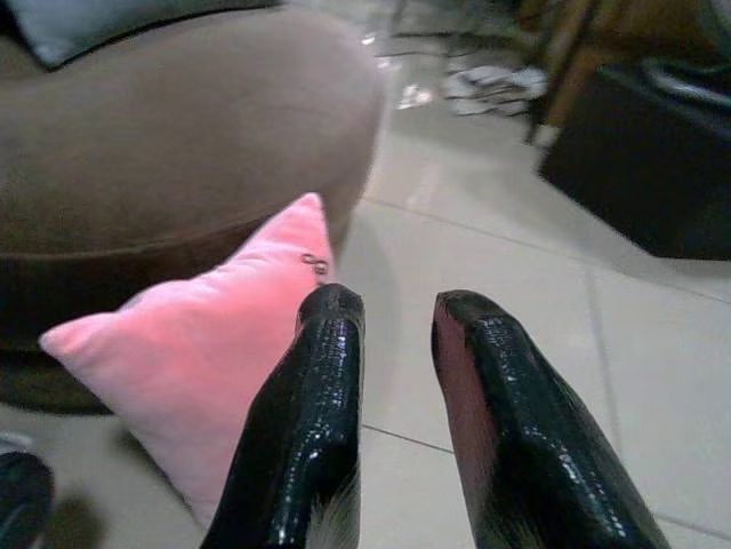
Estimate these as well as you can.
Point (657, 389) appears at a camera distance of 81.4 cm.
Of point (704, 187) and point (27, 243), the lower depth value goes to point (27, 243).
Point (655, 205) lies at roughly 101.0 cm from the camera.
